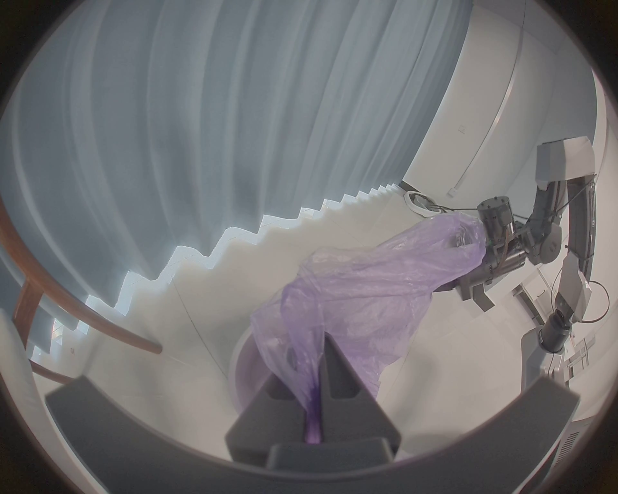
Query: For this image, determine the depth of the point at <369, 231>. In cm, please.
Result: 95.1
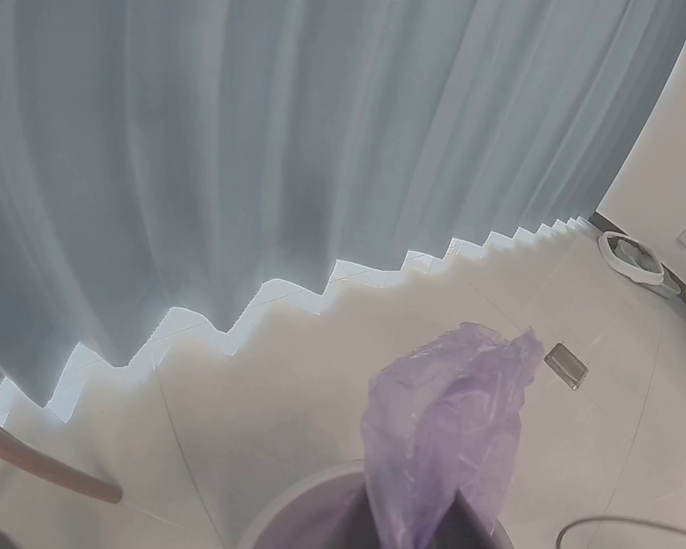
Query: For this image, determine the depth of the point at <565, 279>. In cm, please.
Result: 92.7
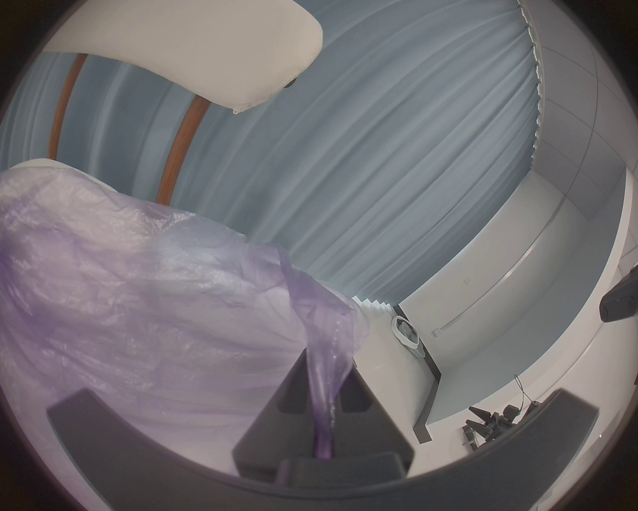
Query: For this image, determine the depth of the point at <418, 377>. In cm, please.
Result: 129.2
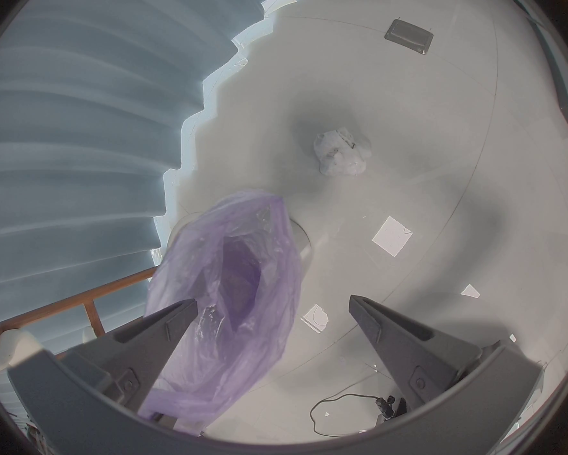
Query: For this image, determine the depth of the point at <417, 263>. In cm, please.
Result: 31.1
